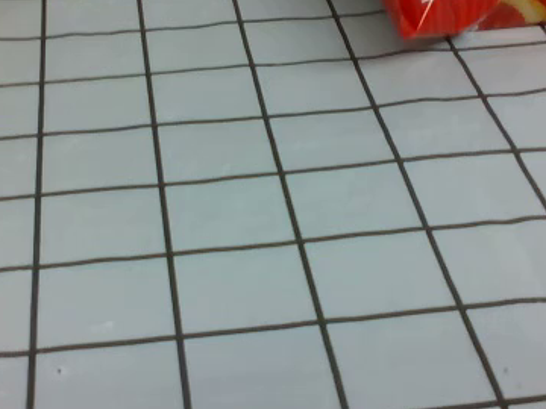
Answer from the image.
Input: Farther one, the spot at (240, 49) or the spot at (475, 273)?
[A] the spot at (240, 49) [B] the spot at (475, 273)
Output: A
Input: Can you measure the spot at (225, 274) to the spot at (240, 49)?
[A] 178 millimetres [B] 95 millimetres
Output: A
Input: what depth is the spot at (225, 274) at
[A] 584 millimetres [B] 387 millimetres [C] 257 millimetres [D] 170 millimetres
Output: B
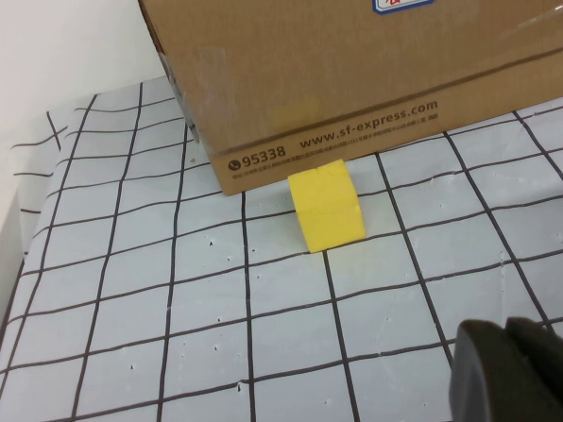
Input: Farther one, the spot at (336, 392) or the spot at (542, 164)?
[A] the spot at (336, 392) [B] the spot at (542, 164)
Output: B
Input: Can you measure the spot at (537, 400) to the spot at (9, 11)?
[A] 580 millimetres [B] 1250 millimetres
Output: A
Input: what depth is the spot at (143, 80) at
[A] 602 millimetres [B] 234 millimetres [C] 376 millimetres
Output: A
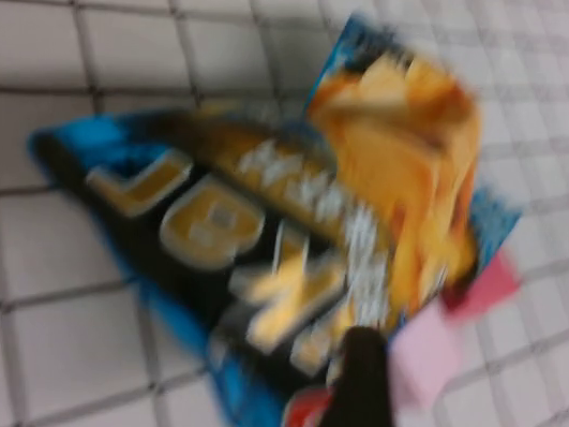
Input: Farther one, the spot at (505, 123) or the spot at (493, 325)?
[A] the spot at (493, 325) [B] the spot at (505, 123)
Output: B
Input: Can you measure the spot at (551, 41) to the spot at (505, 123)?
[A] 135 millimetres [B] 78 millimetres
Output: A
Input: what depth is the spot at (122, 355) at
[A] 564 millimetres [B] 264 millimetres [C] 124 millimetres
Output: B
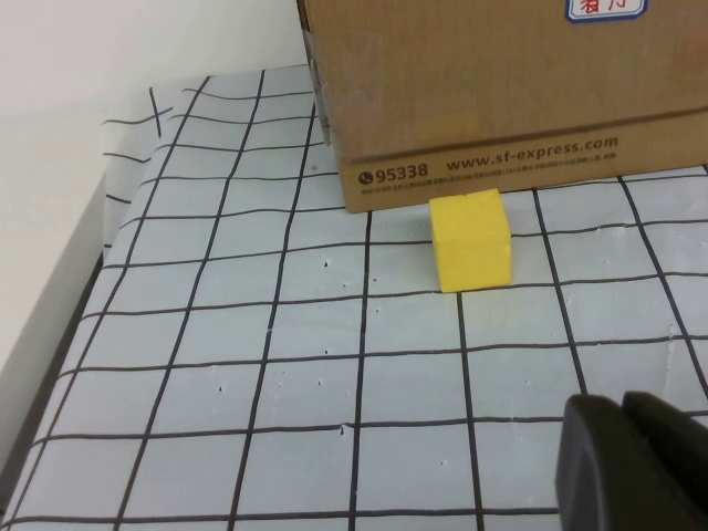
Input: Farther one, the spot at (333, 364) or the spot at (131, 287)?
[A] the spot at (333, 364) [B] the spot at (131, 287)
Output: B
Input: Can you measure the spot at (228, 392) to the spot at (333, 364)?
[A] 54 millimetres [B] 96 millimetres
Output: A
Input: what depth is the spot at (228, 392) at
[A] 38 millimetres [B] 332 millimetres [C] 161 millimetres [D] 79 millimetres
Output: B
